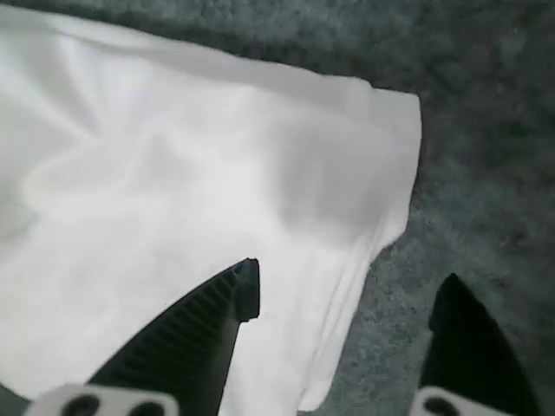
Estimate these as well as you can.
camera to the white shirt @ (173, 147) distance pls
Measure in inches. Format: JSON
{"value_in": 6.0}
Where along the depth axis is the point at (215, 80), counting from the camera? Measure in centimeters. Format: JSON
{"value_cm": 14.4}
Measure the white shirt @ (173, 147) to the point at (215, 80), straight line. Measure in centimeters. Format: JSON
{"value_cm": 3.1}
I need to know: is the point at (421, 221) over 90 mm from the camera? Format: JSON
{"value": true}
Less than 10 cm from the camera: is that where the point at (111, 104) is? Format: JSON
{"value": false}
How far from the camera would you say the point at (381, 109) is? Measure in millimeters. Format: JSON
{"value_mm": 148}
